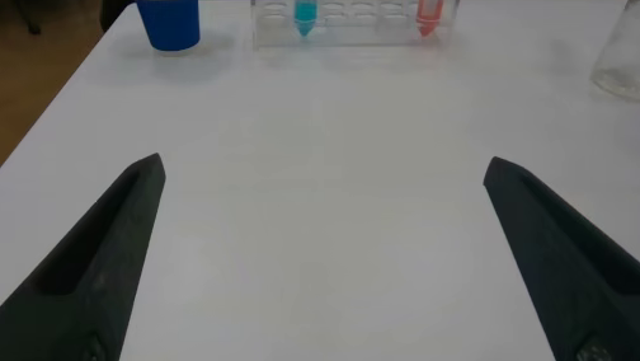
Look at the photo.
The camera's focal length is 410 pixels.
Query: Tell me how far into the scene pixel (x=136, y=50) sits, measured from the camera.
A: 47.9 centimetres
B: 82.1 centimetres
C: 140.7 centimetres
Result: A
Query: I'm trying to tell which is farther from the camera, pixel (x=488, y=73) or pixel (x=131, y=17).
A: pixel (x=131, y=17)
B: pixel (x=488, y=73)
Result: A
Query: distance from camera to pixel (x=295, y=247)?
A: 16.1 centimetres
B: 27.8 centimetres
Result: B
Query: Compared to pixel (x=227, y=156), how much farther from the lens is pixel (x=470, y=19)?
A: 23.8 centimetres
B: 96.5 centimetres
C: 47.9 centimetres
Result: A
